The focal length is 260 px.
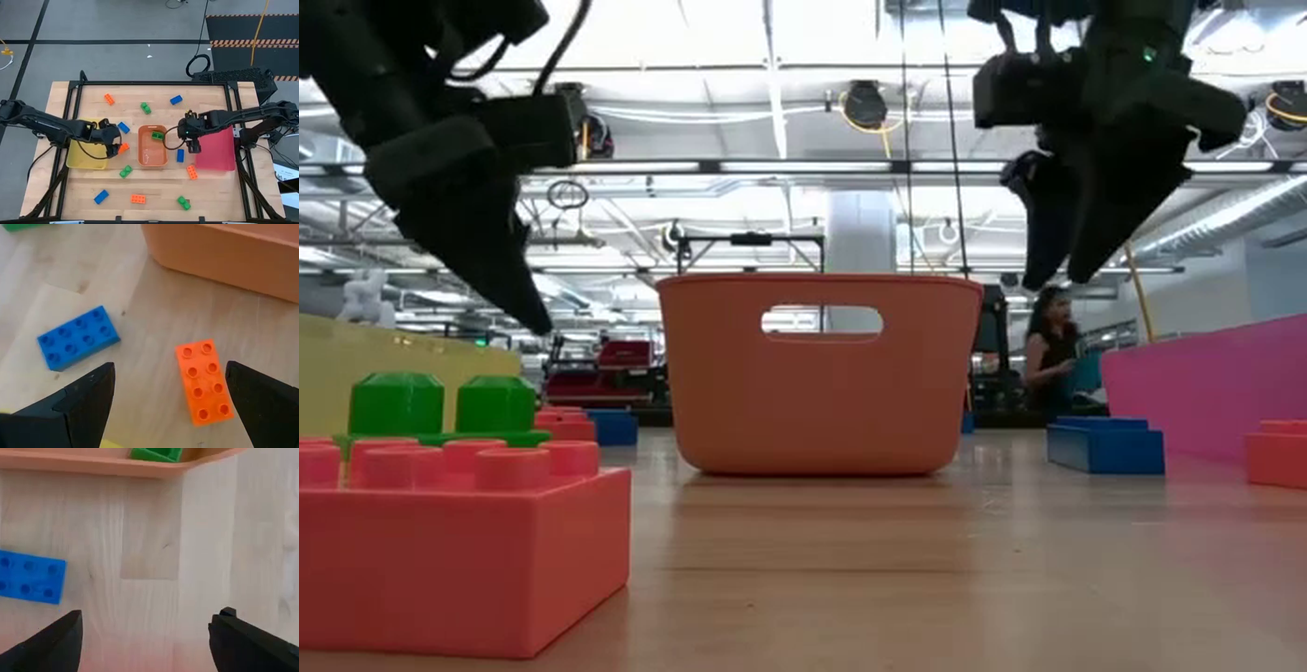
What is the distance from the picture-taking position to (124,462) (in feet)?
0.52

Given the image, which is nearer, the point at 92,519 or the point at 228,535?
the point at 92,519

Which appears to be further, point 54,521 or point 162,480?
point 162,480

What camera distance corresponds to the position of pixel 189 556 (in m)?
0.22

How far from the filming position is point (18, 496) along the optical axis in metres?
0.19

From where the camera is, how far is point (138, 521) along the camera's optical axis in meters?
0.21

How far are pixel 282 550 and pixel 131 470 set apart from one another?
0.15 meters

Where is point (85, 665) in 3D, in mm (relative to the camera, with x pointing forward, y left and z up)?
(198, 50, -83)

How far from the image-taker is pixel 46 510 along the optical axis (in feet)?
0.64

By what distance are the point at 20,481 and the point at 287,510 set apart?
221mm

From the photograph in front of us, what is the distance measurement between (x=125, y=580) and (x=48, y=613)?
65 millimetres

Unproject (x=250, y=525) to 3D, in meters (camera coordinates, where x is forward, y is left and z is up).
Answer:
(0.235, -0.084, 0.029)

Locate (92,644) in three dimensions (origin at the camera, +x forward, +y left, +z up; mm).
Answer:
(200, 45, -67)

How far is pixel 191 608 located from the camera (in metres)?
0.22

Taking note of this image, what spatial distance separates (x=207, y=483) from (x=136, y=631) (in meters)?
0.13

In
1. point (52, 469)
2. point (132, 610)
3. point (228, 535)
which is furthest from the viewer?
point (228, 535)

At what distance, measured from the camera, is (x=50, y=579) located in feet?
0.57

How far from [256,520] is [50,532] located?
6.73 inches

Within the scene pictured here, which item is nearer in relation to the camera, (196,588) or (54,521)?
(54,521)

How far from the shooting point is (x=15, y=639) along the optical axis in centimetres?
18.6

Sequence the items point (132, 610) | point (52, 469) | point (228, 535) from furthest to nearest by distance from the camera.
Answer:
point (228, 535)
point (132, 610)
point (52, 469)

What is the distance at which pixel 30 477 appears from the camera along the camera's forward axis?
19.2 cm

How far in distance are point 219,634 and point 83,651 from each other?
0.443 feet
